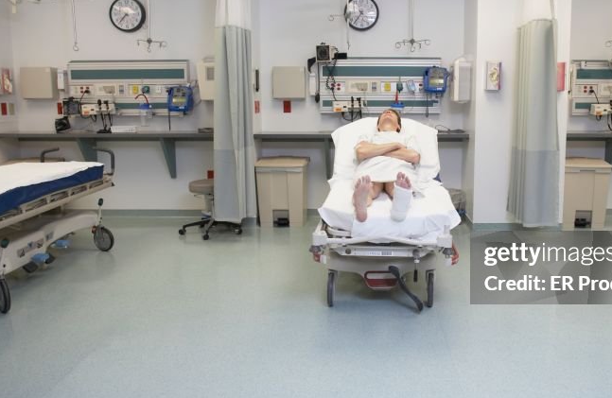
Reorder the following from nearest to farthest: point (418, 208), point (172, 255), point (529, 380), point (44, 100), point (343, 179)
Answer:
point (529, 380), point (418, 208), point (343, 179), point (172, 255), point (44, 100)

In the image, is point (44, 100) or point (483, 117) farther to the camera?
point (44, 100)

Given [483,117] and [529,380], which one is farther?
[483,117]

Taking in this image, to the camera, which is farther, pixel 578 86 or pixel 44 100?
pixel 44 100

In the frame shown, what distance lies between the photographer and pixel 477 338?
284 cm

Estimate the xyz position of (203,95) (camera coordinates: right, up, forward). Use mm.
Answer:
(-1169, 1225, 5631)

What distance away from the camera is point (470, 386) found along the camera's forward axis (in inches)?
94.1

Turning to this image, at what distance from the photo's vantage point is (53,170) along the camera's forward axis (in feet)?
13.9

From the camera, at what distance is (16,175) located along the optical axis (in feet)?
13.1

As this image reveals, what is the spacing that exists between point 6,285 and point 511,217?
4.51 metres

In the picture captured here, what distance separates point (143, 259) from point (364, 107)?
2896 mm

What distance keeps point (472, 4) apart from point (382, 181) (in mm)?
2741

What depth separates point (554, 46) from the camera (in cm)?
410

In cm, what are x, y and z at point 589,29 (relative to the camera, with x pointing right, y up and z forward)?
(344, 206, 509)

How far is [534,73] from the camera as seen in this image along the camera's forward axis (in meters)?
4.17

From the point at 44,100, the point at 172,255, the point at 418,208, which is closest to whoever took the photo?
the point at 418,208

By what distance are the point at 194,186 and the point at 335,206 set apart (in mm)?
2606

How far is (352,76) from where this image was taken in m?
5.55

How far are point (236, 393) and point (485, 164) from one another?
141 inches

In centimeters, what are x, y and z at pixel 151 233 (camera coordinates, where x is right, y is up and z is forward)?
(-167, -36, 556)

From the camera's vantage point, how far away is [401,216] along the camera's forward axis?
9.63ft

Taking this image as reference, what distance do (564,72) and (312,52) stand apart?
2.90m

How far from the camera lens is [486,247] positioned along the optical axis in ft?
14.7
